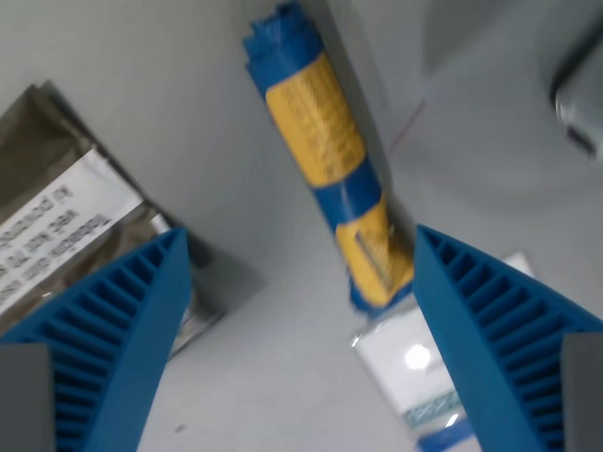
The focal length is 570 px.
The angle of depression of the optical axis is 69°.
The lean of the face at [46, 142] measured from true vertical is 85°.
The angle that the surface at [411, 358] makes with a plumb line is 89°.
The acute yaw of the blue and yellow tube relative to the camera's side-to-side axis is 66°.
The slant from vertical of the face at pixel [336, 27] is 90°.
